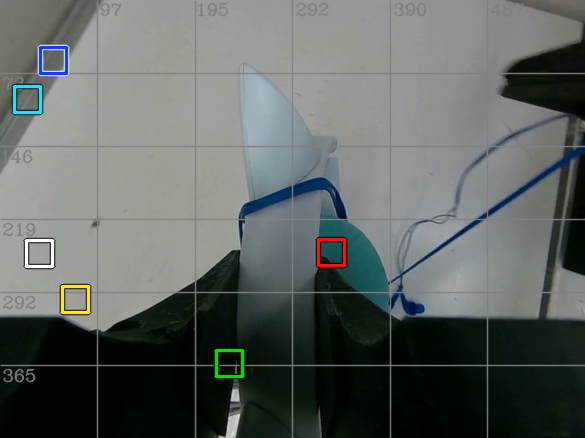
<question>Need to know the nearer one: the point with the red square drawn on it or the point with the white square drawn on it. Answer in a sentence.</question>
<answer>The point with the red square drawn on it, by the look of it.</answer>
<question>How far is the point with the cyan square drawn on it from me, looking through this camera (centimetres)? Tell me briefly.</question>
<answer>Somewhere near 48.9 centimeters.</answer>
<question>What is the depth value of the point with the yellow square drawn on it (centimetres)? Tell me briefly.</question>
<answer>Maybe 41.9 centimeters.</answer>
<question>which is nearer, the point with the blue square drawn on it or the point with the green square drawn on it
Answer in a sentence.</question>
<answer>The point with the green square drawn on it is closest.</answer>
